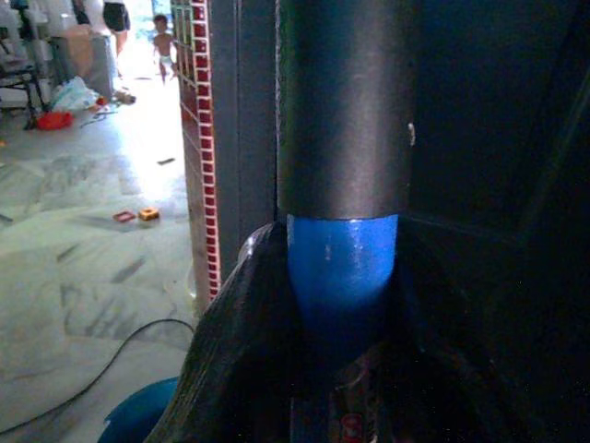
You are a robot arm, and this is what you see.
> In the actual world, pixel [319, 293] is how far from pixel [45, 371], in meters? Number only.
1.128
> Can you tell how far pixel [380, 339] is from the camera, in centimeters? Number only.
7.4
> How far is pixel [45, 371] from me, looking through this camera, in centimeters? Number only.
92.6
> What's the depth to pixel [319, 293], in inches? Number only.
2.5
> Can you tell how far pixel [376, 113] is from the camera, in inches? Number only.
2.4
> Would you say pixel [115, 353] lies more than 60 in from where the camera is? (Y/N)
N
